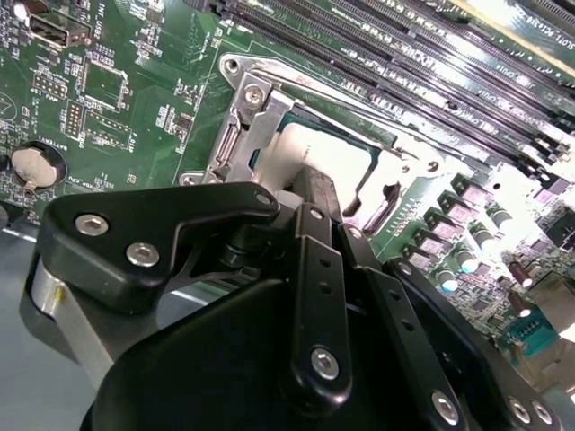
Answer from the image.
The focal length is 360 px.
Prompt: What's the camera depth reading for the motherboard seen at (x=135, y=55)?
Response: About 5.5 in.

Prompt: What's the camera depth reading for the spot at (x=365, y=115)?
Response: About 5.7 in.

Prompt: What's the camera depth reading for the spot at (x=415, y=54)?
Response: About 5.2 in.

